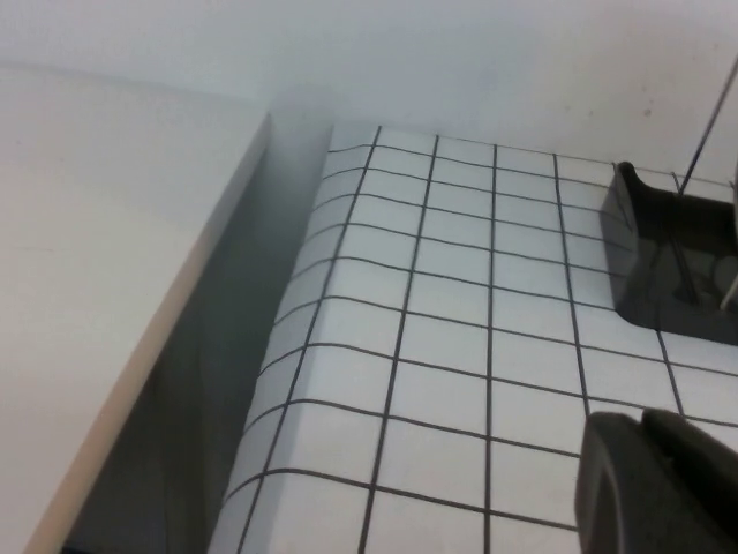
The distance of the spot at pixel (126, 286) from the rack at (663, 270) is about 35.1 cm.
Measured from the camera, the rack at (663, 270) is 48.3 cm away.
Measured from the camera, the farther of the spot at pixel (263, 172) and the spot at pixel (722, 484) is the spot at pixel (263, 172).
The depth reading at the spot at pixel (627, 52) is 53.2 cm.
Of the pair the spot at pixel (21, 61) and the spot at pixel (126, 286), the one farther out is the spot at pixel (21, 61).
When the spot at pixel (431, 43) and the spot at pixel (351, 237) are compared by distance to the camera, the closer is the spot at pixel (351, 237).
